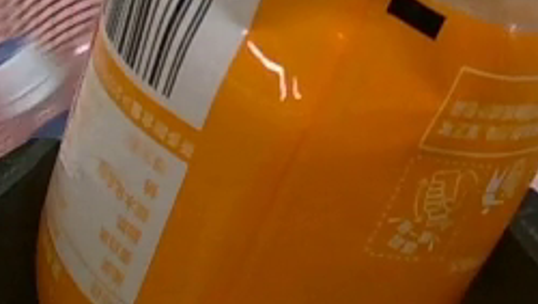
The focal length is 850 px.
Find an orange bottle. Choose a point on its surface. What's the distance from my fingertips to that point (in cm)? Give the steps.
Where the fingertips would meet: pixel (250, 162), depth ≈ 14.9 cm
Orange bottle: pixel (347, 52), depth ≈ 8.5 cm
Ahead = object depth - fingertip depth = 8.5 - 14.9 = -6.4 cm
Right of the fingertips ≈ 1.2 cm
Down from the fingertips ≈ -1.8 cm
Distance = sqrt(ahead^2 + right^2 + down^2) = sqrt((-6.4)^2 + 1.2^2 + (-1.8)^2) = 6.8 cm
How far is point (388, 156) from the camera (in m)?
0.088
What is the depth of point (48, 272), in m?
0.115
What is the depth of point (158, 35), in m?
0.092
